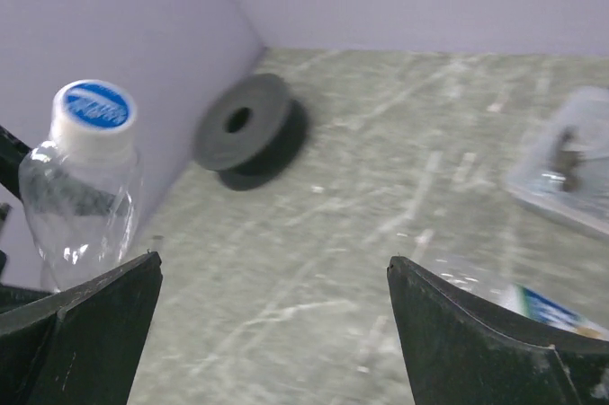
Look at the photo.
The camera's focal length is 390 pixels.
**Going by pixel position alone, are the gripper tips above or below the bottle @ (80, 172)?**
below

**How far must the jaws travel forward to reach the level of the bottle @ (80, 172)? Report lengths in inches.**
approx. 1.7 in

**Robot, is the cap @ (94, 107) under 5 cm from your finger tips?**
no

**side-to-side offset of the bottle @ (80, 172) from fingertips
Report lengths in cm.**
left by 8.6 cm

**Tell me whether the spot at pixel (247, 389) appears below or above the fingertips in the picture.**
below

